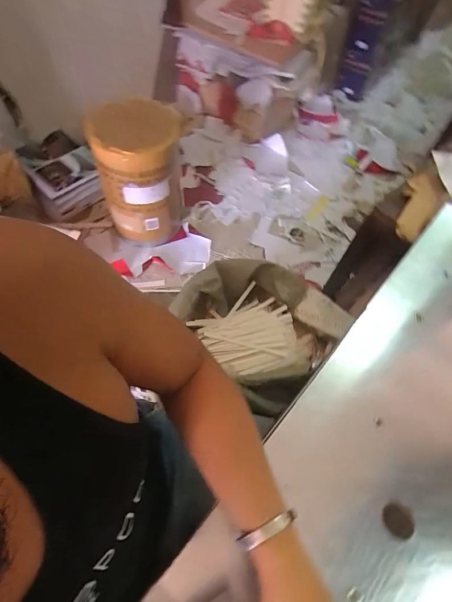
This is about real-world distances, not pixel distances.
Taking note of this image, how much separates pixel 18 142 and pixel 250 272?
1240 mm

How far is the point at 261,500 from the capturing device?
33.6 cm

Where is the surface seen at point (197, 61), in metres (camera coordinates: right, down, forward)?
(-0.151, -1.286, 1.742)

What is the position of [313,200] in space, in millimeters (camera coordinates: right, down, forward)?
(486, -562, 1809)

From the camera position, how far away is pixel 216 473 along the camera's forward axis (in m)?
0.354

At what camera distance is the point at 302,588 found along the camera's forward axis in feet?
0.945

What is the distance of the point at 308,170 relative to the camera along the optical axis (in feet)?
6.165

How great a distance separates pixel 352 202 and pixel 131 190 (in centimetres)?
116.1

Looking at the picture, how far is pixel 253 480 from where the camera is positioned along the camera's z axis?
0.345 m

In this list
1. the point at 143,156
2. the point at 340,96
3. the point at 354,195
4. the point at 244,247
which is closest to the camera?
the point at 143,156

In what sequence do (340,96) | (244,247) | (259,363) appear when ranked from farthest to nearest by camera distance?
(340,96) → (244,247) → (259,363)

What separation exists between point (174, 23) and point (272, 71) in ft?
1.778

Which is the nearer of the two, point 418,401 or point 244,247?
point 418,401

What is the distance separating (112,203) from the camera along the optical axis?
1.343 meters

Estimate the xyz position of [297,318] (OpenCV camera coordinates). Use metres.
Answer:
(0.200, 0.050, 0.909)

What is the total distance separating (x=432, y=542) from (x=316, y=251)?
1.190 m

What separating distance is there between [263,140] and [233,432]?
6.255 ft

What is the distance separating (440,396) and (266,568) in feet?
2.261

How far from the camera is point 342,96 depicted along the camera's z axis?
6.859 feet

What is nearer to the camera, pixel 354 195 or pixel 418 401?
pixel 418 401

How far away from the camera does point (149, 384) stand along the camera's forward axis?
36.3 cm

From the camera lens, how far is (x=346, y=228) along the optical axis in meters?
1.732

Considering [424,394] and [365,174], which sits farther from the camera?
[365,174]
